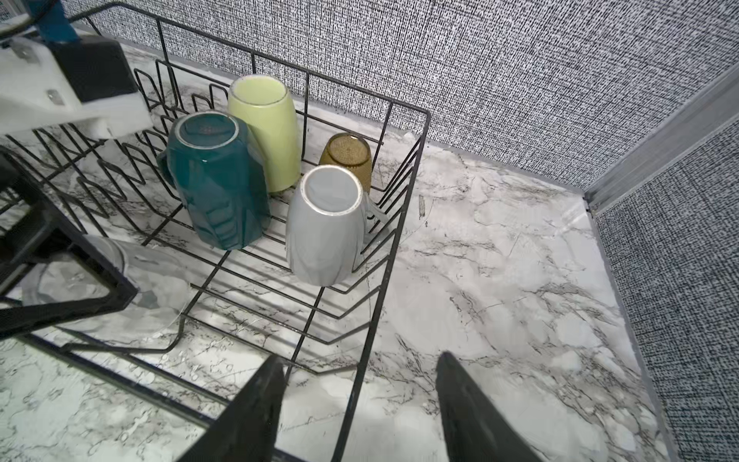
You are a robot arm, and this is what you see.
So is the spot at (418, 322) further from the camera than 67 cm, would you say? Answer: No
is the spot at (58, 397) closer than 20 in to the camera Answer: Yes
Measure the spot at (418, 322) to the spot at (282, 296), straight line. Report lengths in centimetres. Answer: They're about 15.7 cm apart.
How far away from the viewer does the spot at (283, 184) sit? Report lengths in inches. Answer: About 12.9 in from the camera.
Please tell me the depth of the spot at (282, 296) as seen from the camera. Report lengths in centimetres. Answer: Roughly 28.8 cm.
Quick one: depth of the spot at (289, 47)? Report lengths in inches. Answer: Close to 18.9 in.
